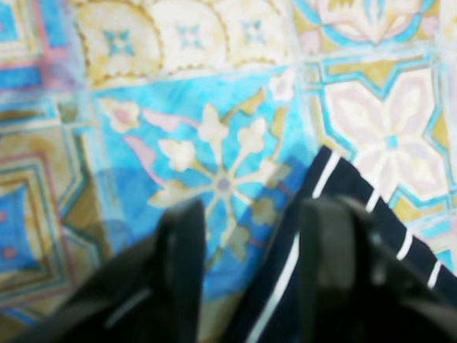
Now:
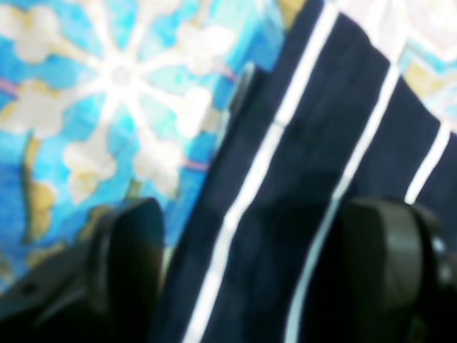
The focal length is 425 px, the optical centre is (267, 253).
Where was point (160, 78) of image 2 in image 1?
[245, 189]
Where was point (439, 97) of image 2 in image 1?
[416, 223]
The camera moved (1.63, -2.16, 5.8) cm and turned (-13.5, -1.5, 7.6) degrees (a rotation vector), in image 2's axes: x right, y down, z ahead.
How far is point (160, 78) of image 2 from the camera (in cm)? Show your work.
Same point in image 1: (245, 189)
Lens distortion: small
Without the rotation = (245, 189) rotated by (13.5, 1.5, -7.6) degrees = (239, 84)
Shift in x = 239 - 160 = 79 px
Pixels from centre = 239 - 267 = -28 px
Depth = (focal length * move right - pixels from centre * move ahead) / shift = (425 * 1.63 - (-28) * 5.8) / 79 = (692.75 - (-162.4)) / 79 = 855.15 / 79 = 10.8 cm
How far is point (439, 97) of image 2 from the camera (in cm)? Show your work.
Same point in image 1: (416, 223)
Lens distortion: small
Without the rotation = (416, 223) rotated by (13.5, 1.5, -7.6) degrees = (424, 96)
Shift in x = 424 - 439 = -15 px
Pixels from centre = 424 - 267 = 157 px
Depth = (focal length * move right - pixels from centre * move ahead) / shift = (425 * 1.63 - 157 * 5.8) / (-15) = (692.75 - 910.6) / (-15) = -217.85 / (-15) = 14.5 cm
